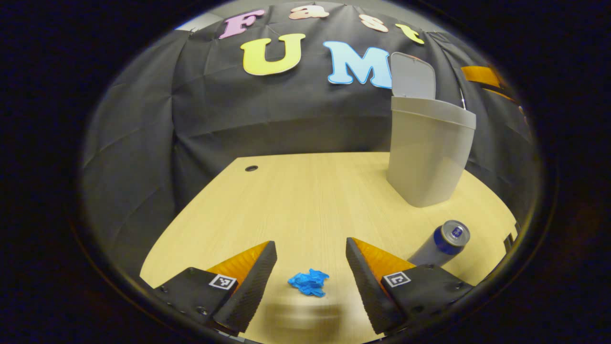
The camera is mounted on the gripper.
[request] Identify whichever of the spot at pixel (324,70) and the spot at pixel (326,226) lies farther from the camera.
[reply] the spot at pixel (324,70)
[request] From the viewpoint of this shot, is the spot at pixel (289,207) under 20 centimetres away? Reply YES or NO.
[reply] NO
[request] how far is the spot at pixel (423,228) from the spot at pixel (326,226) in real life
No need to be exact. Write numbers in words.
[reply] twenty-four centimetres
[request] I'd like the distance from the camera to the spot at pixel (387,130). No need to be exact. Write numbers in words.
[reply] seventy centimetres
